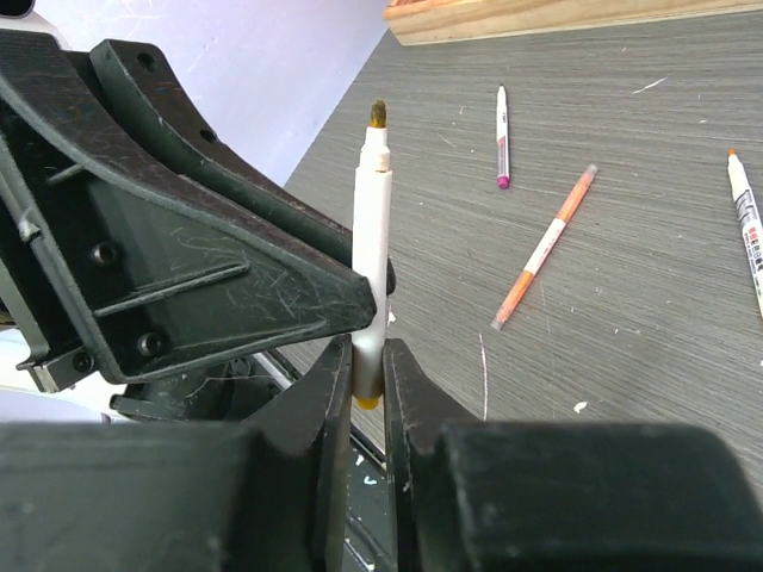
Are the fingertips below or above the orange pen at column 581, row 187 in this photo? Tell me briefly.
The fingertips appear below the orange pen at column 581, row 187 in the photo.
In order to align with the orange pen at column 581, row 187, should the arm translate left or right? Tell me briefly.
The orange pen? right.
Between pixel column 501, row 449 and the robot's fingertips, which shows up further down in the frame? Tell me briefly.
In the frame, pixel column 501, row 449 appears further down.
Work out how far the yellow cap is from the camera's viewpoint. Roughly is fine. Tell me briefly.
Looks like 139 millimeters.
